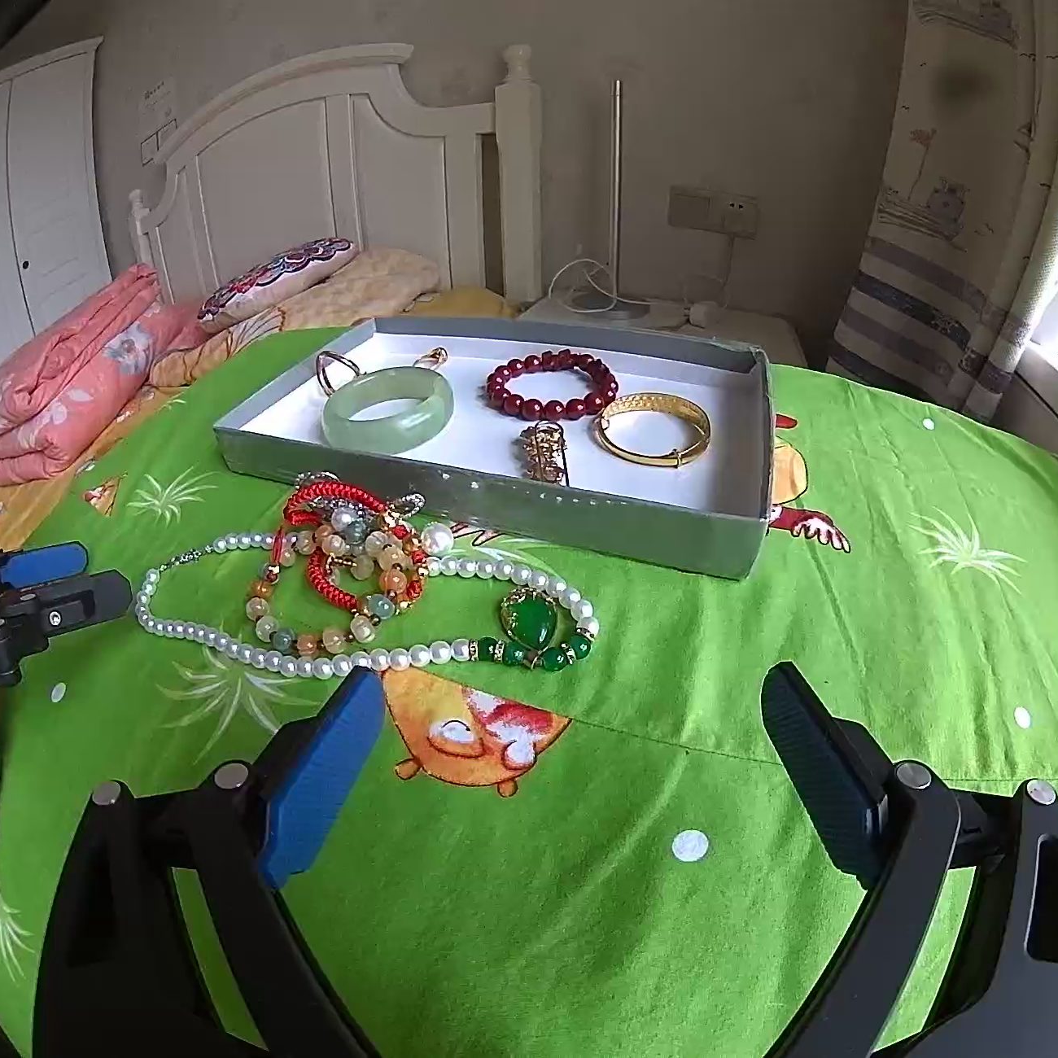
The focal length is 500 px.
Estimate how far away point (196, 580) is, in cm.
18.5
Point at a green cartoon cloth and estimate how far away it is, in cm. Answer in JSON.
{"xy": [640, 890], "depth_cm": 10.8}
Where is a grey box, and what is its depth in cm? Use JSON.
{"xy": [667, 534], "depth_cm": 18.0}
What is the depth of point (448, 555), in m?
0.200
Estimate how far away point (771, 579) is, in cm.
18.9
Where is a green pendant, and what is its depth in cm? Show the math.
Location: (527, 615)
Edges: (500, 603), (554, 632)
Apparent size = sqrt((554 - 500)^2 + (632 - 603)^2) = 61 px
Real size ≈ 2.2 cm
Depth = focal length * real size / apparent size = 500 * 2.2 / 61 = 18.0 cm
